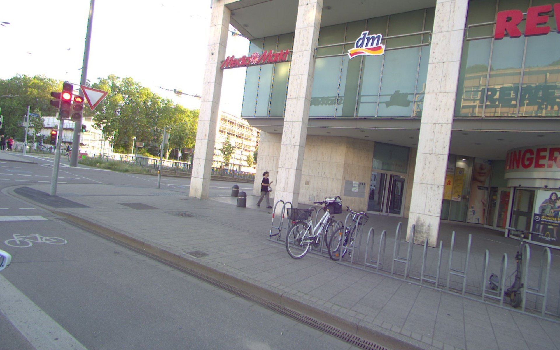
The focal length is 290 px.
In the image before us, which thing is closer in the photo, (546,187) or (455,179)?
(546,187)

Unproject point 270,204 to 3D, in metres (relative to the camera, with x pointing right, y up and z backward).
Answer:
(-0.54, -1.03, -14.32)

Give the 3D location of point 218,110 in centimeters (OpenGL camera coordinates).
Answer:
(-313, 347, -1437)

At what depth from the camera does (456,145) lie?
1476 cm

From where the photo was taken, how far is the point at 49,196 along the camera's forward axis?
942 cm

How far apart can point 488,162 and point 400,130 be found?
940cm

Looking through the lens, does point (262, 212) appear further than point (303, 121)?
Yes

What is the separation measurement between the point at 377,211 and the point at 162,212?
49.5ft

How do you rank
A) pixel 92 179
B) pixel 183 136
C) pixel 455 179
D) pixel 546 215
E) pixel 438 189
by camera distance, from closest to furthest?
1. pixel 438 189
2. pixel 546 215
3. pixel 92 179
4. pixel 455 179
5. pixel 183 136

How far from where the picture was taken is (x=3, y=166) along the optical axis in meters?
16.5

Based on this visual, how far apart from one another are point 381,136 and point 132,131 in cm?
7639

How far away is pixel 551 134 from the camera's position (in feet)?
34.2

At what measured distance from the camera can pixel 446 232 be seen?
41.6 feet

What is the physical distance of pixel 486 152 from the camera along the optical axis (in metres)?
15.7

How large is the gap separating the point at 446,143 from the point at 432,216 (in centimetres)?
219

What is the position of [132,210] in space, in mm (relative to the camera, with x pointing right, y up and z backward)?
(-4679, -823, -9059)

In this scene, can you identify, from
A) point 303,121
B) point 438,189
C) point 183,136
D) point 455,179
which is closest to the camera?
point 438,189

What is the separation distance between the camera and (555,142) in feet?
37.5

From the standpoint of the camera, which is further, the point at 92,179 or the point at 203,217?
the point at 92,179

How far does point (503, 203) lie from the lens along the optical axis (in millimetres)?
18399

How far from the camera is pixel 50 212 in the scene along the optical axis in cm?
727

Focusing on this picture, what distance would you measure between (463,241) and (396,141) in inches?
262

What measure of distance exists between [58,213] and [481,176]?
21409mm
